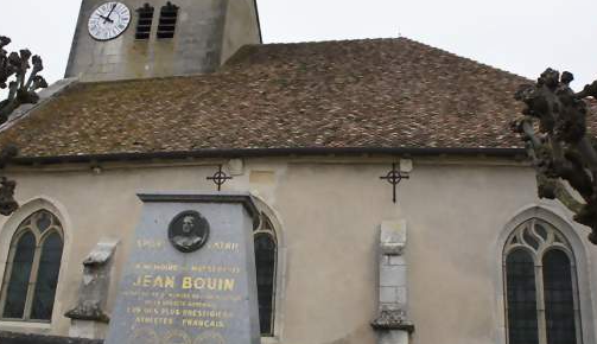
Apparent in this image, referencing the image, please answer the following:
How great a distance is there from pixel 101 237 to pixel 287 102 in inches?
187

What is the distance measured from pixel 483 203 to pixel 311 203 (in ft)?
9.67

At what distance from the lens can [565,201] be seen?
19.7 ft

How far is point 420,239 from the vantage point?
32.1 feet

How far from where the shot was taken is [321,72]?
46.4 ft

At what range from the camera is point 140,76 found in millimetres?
16097

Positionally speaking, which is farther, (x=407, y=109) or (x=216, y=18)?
(x=216, y=18)

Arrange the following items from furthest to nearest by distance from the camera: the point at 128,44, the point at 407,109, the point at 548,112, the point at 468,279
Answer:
1. the point at 128,44
2. the point at 407,109
3. the point at 468,279
4. the point at 548,112

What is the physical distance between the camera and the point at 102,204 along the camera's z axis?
1097 centimetres

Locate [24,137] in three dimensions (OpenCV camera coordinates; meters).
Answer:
(-5.87, -0.75, 12.32)

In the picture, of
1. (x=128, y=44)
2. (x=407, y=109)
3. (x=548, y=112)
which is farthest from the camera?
(x=128, y=44)

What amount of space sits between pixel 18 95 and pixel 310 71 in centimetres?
737

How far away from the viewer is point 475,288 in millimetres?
9350

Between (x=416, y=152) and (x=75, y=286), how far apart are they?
657 cm

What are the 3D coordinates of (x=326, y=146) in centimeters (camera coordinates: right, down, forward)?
(49, -44, 1004)

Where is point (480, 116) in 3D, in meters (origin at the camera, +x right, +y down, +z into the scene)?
(3.41, -1.04, 10.89)

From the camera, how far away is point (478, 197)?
9.86 meters

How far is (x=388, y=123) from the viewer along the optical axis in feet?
35.7

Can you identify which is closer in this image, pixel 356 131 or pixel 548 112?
pixel 548 112

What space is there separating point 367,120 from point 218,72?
561cm

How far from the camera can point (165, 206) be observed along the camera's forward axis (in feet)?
18.8

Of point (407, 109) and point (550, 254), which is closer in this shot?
point (550, 254)

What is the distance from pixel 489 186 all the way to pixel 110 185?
697 centimetres
